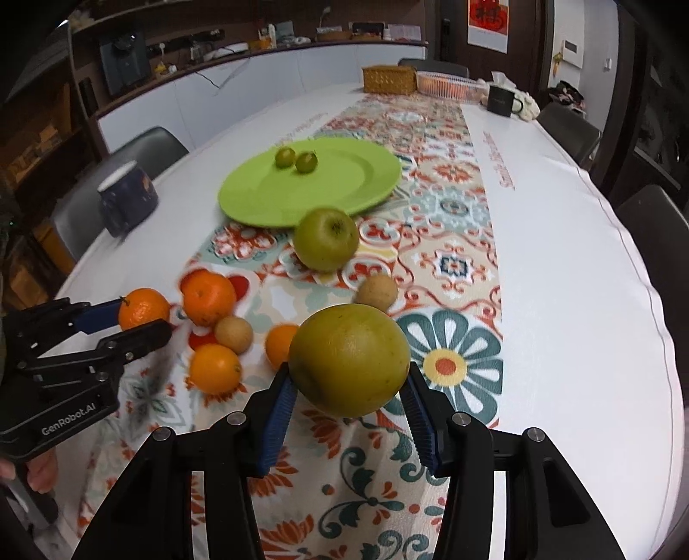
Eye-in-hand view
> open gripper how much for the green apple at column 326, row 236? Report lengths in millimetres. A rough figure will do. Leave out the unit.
45
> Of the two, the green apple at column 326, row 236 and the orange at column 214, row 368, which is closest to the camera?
orange
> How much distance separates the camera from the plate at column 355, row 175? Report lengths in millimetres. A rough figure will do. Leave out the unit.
294
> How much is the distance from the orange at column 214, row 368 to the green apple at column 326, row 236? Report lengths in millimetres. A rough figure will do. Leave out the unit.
113
